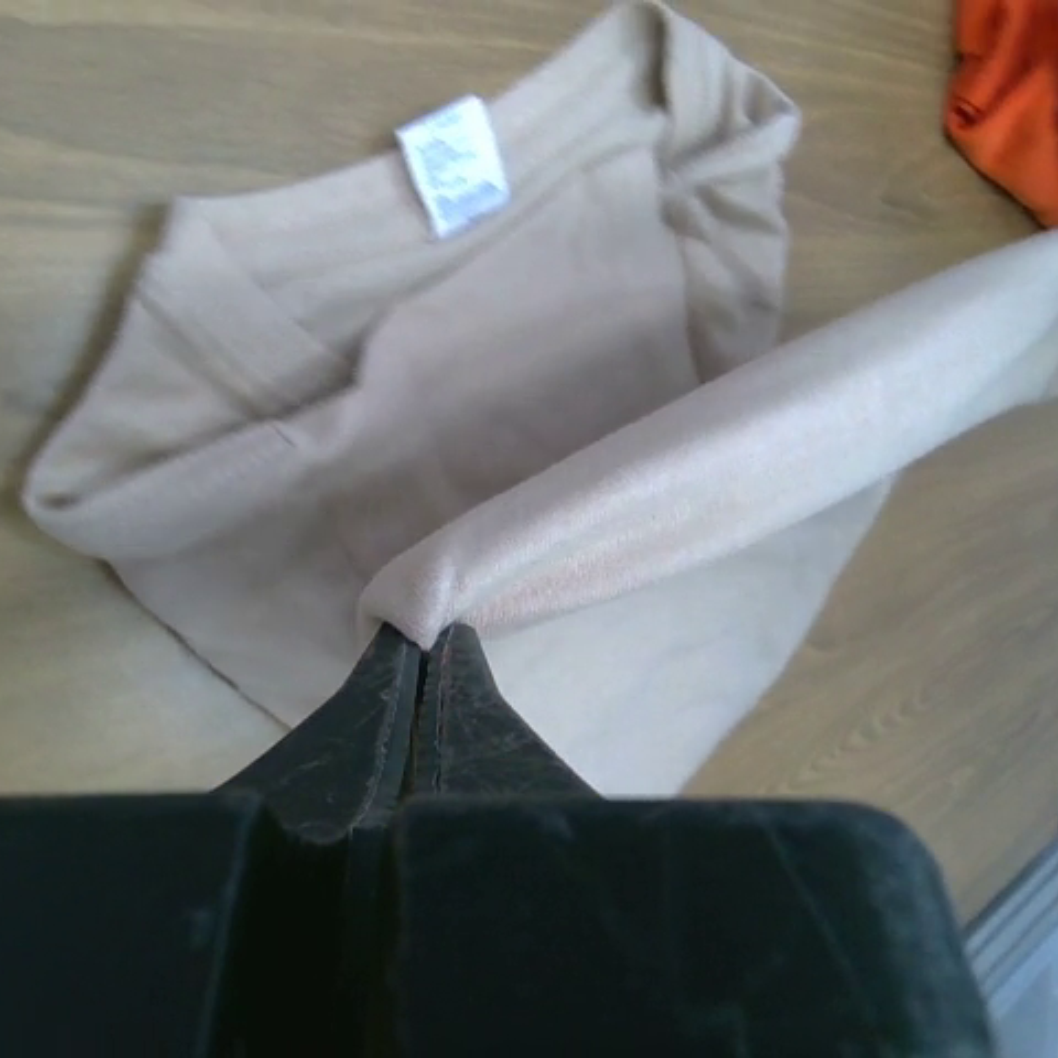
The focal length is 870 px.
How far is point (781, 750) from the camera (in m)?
0.404
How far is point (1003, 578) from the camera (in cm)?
54.1
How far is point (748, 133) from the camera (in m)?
0.305
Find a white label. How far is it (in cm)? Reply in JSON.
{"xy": [450, 144], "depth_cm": 24.6}
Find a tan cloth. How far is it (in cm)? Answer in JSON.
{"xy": [530, 428], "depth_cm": 27.2}
